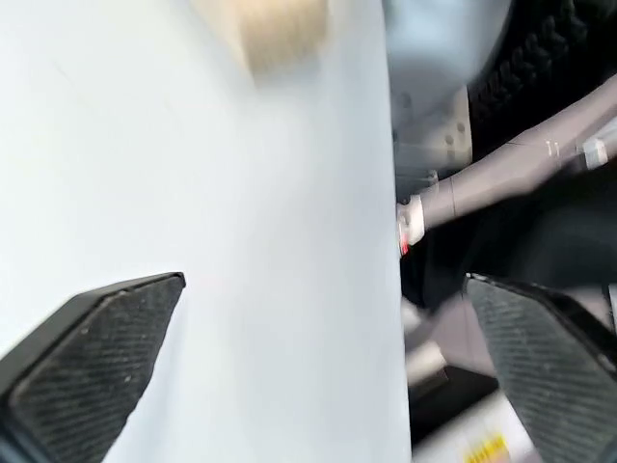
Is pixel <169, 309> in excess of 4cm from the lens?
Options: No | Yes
Yes

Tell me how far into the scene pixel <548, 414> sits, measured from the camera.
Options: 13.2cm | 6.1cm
6.1cm

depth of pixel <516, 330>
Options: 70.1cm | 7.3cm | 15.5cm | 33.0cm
7.3cm

